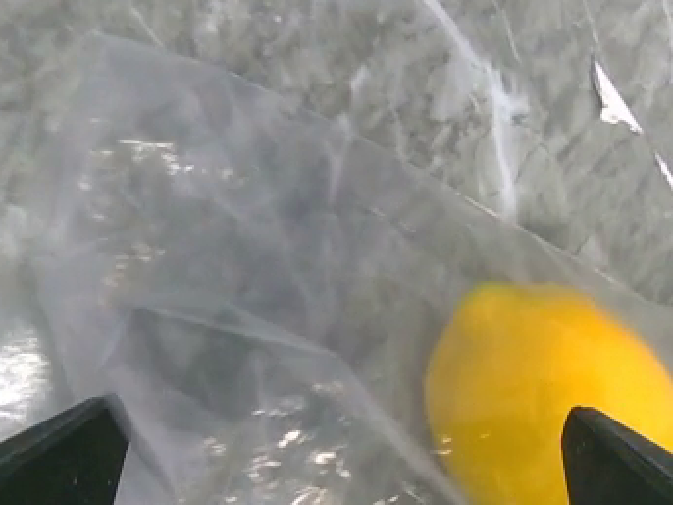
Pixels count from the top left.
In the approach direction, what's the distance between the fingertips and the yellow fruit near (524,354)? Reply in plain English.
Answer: The axial distance from the jaws to the yellow fruit is 4 cm.
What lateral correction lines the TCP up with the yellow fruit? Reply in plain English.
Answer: The lateral move that lines the hand up with the yellow fruit is 5 cm to the right.
